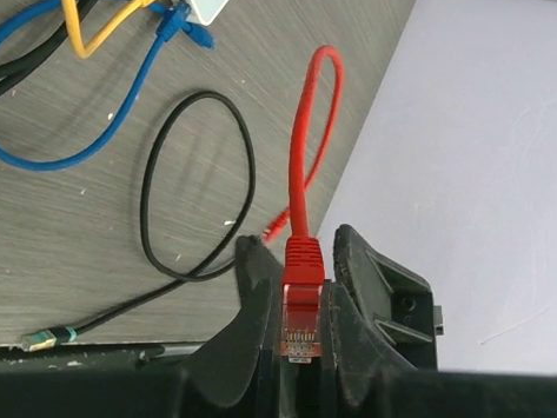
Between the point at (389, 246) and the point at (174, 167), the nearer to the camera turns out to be the point at (174, 167).
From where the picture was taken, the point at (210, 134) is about 20.3 inches away.
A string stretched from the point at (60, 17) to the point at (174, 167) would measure 6.9 inches.
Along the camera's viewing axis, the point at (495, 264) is 30.4 inches out.
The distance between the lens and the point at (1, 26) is 12.0 inches.
